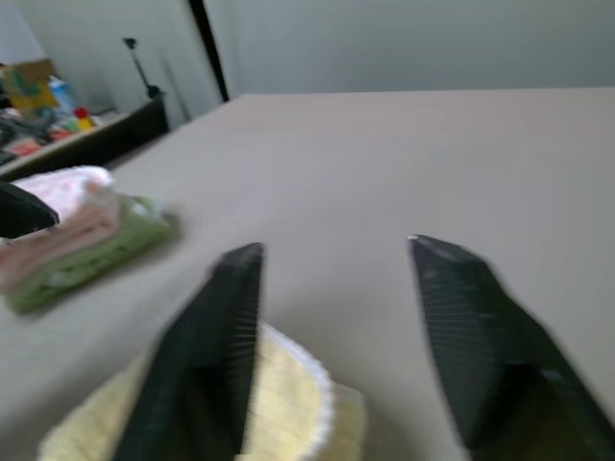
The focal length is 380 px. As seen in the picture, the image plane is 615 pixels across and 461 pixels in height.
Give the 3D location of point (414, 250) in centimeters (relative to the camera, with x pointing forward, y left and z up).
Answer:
(10.4, -3.0, -0.6)

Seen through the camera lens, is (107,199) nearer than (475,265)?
No

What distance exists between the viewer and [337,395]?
19.8cm

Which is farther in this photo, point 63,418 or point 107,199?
point 107,199

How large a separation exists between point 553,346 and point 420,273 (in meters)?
0.035

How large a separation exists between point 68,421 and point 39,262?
0.205 metres

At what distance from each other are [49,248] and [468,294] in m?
0.403

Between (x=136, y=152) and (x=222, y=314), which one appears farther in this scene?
(x=136, y=152)

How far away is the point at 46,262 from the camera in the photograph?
36.9cm

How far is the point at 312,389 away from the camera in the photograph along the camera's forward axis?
0.180m

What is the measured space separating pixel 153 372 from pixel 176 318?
0.011 meters

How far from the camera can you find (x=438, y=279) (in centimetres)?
8.4

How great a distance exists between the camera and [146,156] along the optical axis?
30.95 inches

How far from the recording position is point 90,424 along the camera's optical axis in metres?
0.212

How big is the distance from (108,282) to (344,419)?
12.43 inches

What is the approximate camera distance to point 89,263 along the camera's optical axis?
39.1cm

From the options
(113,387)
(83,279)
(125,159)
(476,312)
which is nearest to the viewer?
(476,312)

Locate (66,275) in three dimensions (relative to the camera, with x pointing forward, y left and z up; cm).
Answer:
(38.1, 23.9, -4.6)

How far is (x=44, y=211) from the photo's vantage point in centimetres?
20.5

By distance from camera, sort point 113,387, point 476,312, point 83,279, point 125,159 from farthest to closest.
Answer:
point 125,159 > point 83,279 > point 113,387 > point 476,312

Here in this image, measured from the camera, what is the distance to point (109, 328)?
1.096 feet

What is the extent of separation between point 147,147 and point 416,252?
0.860 metres

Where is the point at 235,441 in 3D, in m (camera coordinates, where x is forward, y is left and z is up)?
(0.074, 0.013, -0.042)
